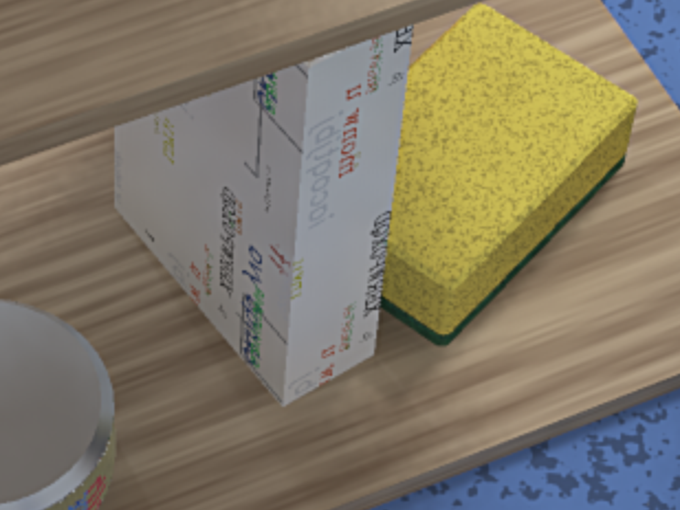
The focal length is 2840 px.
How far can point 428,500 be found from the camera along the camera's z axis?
924mm

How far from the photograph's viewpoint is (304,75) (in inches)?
31.33

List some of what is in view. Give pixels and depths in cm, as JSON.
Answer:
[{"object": "sponge", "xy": [491, 165], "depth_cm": 94.9}]

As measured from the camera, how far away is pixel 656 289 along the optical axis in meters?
0.97

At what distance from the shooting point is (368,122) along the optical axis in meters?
0.83

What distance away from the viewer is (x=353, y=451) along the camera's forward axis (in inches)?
36.28
